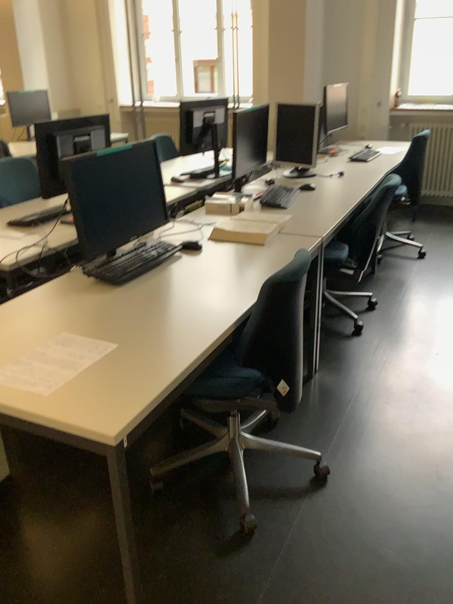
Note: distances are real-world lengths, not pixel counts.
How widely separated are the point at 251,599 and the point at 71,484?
0.85 meters

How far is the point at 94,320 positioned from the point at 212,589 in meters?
0.92

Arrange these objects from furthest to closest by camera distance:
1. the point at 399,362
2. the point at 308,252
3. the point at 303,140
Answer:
the point at 303,140
the point at 399,362
the point at 308,252

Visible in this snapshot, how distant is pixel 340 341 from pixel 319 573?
1643 mm

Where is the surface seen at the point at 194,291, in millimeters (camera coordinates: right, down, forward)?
(-120, -38, 2063)

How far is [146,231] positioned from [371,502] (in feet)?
4.51

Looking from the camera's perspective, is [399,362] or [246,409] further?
[399,362]

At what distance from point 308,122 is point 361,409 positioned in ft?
7.31

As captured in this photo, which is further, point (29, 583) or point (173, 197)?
point (173, 197)

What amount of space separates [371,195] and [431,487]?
1908 mm

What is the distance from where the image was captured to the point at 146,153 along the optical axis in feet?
7.42

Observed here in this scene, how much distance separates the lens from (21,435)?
2.30 metres

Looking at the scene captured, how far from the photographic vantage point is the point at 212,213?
316cm

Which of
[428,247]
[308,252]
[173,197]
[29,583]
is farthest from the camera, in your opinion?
[428,247]

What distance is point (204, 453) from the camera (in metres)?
2.13

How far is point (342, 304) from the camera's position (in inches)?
141

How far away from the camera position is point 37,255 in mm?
2589

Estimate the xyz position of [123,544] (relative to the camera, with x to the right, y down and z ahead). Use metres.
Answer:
(-0.27, 0.63, 1.45)

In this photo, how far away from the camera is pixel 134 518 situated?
2.00 meters

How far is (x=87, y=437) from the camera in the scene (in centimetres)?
128

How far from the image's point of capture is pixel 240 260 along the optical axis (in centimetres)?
237

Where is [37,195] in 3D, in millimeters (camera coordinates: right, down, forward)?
(-1234, -697, 3636)

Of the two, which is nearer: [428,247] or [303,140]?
[303,140]
